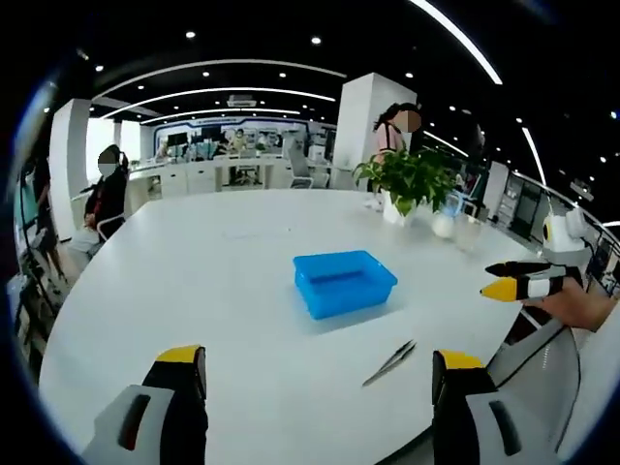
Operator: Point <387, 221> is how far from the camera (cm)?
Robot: 82.2 centimeters
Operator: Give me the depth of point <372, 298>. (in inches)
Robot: 14.1 inches
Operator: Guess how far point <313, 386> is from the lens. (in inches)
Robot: 8.7 inches
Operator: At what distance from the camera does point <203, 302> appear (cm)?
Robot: 31.8 centimeters
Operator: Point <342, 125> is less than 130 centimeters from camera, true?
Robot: no
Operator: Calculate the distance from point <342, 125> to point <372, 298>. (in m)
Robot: 3.427 meters
